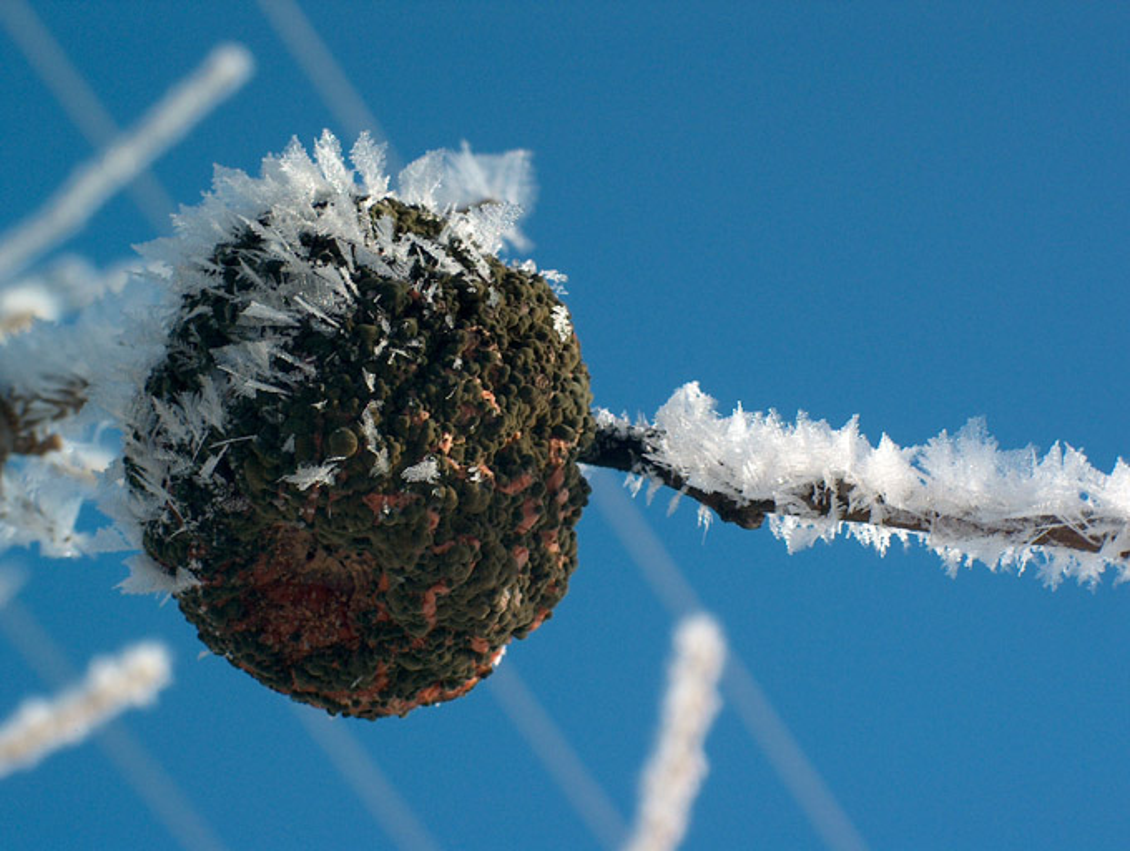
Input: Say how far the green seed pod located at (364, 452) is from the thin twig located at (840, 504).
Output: 28 millimeters
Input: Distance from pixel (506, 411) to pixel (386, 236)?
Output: 12 millimeters
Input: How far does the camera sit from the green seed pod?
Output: 77 millimeters
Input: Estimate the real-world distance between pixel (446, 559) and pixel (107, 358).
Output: 22 millimeters
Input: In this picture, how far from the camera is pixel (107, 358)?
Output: 81 millimeters
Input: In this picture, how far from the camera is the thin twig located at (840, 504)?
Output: 86 millimeters
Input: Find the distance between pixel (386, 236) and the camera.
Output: 81 millimeters
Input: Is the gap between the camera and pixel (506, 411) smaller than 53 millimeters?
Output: no
